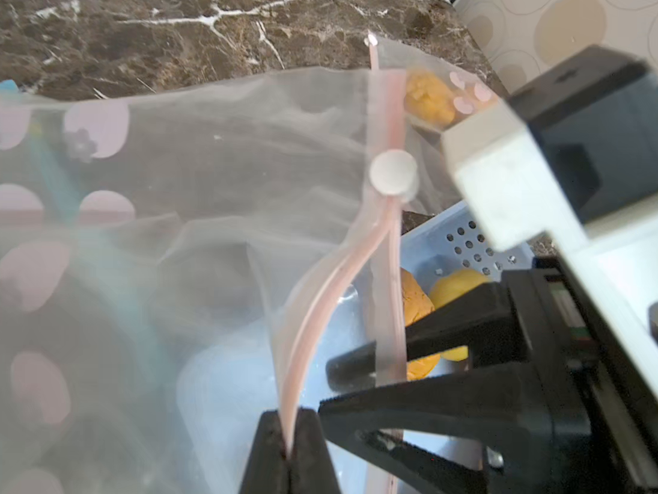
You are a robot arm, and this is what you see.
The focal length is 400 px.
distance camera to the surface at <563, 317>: 6 in
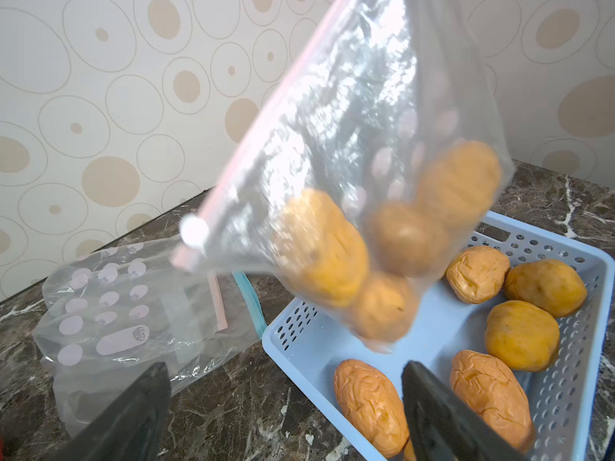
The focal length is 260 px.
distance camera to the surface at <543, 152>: 25 in
